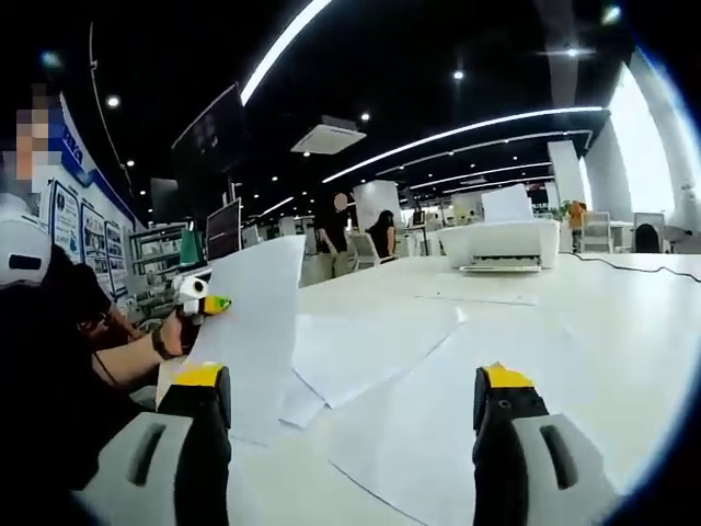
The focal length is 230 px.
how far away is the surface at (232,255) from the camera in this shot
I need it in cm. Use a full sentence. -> The range from the camera to the surface at (232,255) is 37.7 cm.
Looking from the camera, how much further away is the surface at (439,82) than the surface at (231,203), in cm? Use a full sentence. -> The camera's distance to the surface at (439,82) is greater than its distance to the surface at (231,203) by 138.5 cm.
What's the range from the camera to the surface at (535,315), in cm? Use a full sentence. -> Seen from the camera, the surface at (535,315) lies at a depth of 29.4 cm.
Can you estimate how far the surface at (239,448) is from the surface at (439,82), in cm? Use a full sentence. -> The surface at (439,82) and the surface at (239,448) sit about 360.0 cm from each other.
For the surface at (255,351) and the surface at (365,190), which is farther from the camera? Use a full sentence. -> Measured from the camera, the farther of the surface at (255,351) and the surface at (365,190) is the surface at (365,190).
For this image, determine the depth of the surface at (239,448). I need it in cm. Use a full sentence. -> The distance from the camera to the surface at (239,448) is 14.3 cm.
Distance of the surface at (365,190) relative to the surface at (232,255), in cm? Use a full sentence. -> From the surface at (232,255) to the surface at (365,190) it is 552.8 cm.
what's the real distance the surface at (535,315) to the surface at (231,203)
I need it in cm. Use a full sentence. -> A string stretched from the surface at (535,315) to the surface at (231,203) would measure 101.9 cm.
